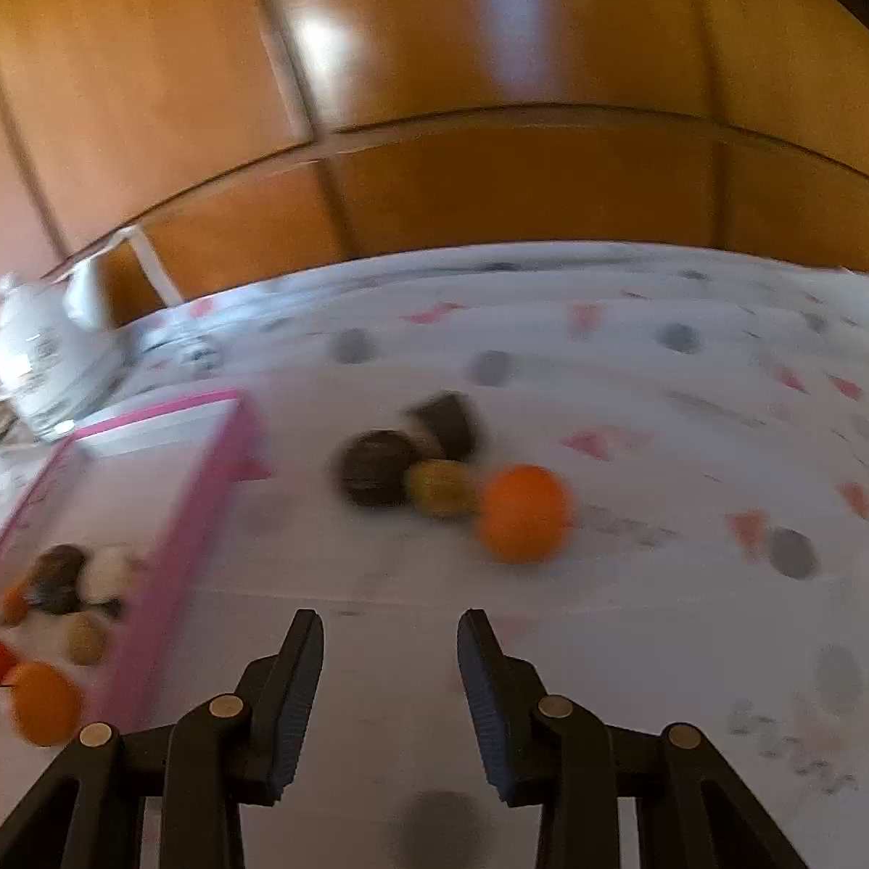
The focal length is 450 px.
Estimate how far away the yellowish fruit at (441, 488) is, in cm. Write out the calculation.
True span: about 2.5 cm
Endpoints: (441, 460), (441, 519)
Span in pixels = 519 - 460 = 59 px
Depth = focal length * true span / span in pixels = 450 * 2.5 / 59 = 19.1 cm
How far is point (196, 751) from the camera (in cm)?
6.2
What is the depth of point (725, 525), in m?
0.158
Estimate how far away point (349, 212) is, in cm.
36.6
